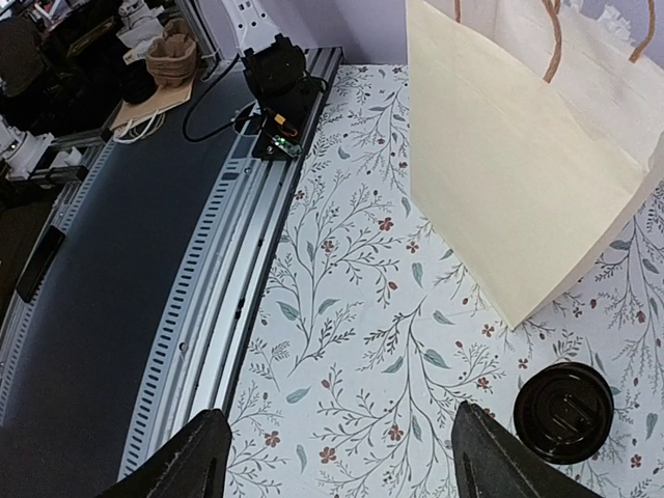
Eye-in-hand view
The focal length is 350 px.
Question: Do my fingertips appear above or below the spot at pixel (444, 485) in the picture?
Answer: above

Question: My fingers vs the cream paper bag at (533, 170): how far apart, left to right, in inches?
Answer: 5.0in right

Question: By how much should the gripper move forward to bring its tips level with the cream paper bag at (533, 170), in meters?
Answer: 0.135m

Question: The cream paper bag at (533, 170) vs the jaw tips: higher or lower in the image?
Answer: higher

